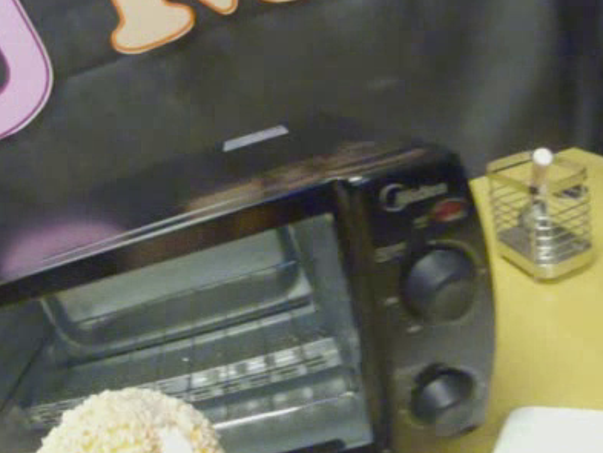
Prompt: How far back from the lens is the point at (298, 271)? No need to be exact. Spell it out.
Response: Forty-three centimetres.

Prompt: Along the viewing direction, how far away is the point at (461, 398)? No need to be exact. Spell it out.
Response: Twenty-three centimetres.

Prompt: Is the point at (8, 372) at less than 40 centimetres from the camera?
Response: Yes.

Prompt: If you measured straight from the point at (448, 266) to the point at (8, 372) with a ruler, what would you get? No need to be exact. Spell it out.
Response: Twenty-nine centimetres.

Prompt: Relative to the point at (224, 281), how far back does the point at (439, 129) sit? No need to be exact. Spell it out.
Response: Twenty-seven centimetres.

